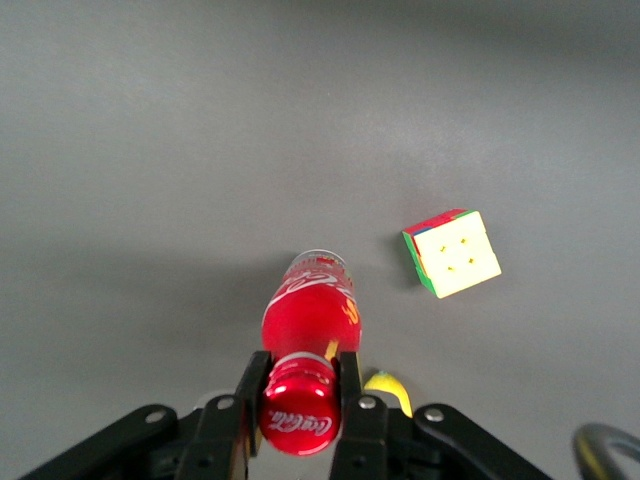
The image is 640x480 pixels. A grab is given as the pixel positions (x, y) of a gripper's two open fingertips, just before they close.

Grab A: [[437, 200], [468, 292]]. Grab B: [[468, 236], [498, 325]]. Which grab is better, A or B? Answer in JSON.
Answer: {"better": "A", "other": "finger_hits_object"}

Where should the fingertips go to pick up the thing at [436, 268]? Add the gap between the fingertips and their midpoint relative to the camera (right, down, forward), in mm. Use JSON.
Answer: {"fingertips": [[429, 203], [459, 295]], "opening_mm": 90, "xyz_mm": [108, 9, 347]}

